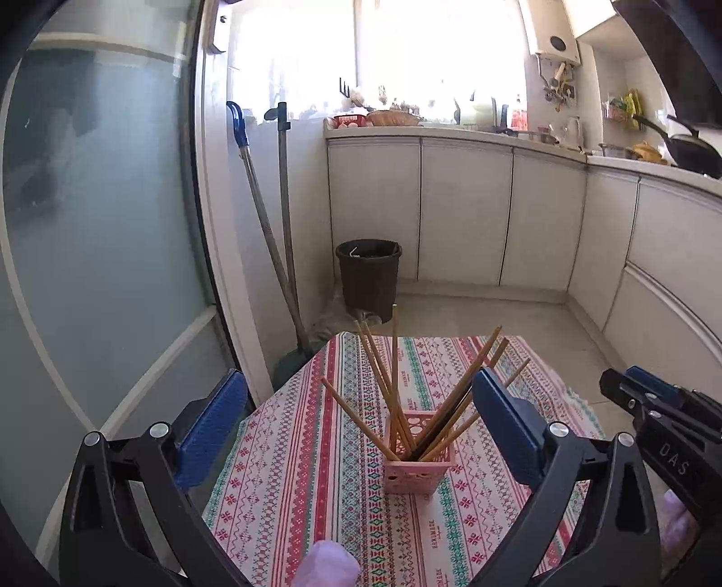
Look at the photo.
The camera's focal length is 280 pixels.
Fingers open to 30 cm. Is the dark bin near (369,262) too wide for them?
Nope.
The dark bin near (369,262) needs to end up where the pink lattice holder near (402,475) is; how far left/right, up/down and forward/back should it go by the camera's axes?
1.5 cm right / 32.0 cm down / 72.6 cm back.
